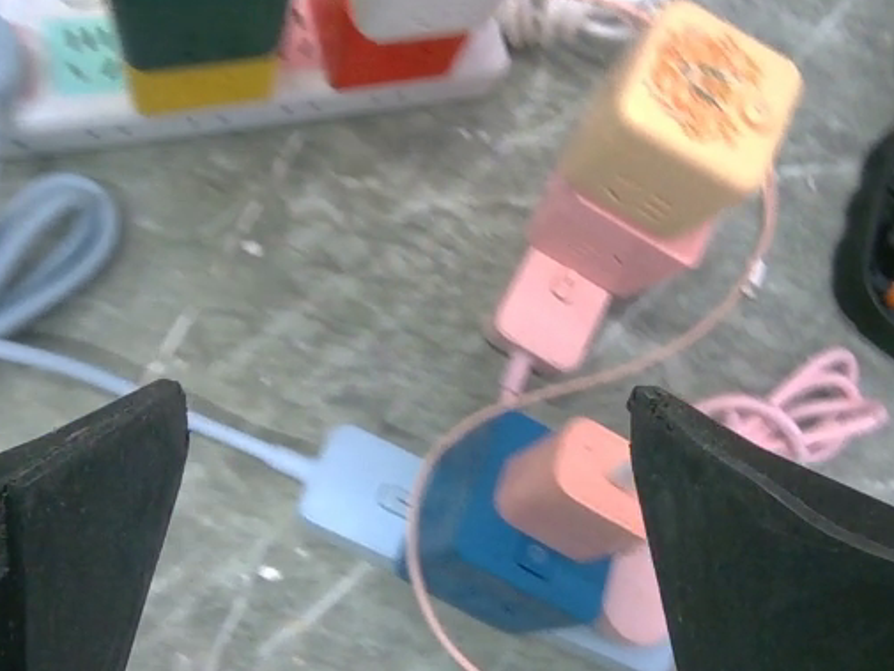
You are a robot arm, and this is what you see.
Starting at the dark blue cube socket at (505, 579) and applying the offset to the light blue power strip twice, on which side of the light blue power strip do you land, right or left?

Left.

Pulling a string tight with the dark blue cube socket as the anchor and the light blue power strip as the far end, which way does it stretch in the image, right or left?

Left.

